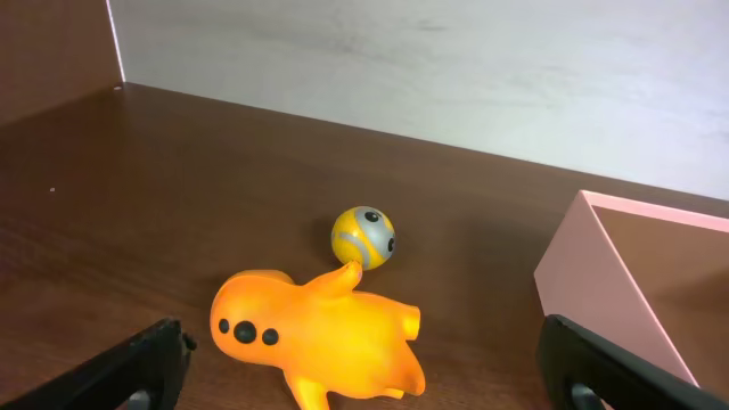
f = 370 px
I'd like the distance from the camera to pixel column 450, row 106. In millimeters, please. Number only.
574
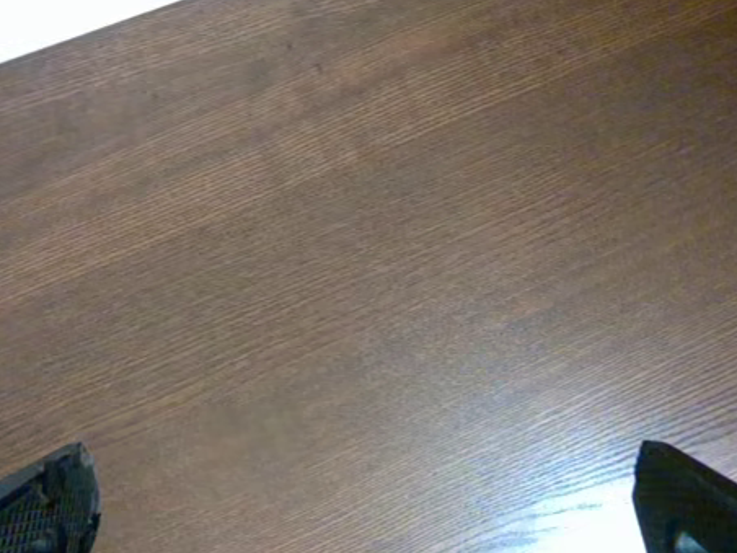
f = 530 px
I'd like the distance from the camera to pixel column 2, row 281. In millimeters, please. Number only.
319
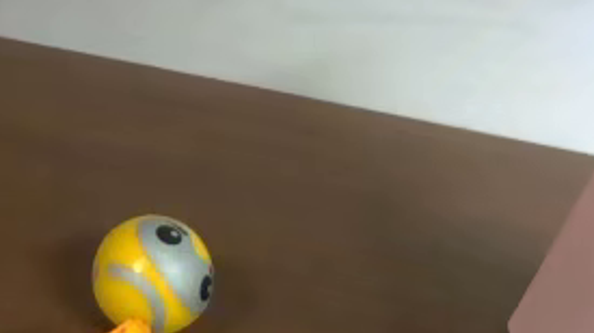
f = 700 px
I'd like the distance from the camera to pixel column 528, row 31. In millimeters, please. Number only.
606
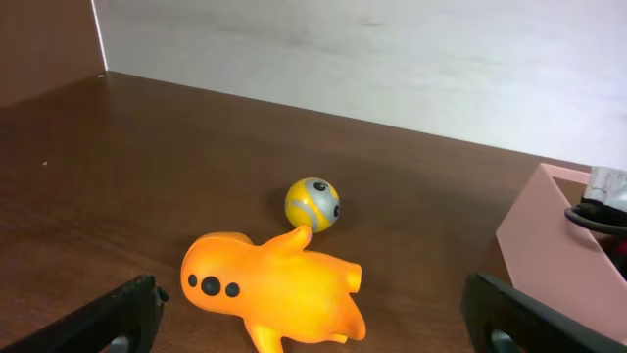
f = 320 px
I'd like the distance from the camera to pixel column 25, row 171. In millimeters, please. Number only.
365
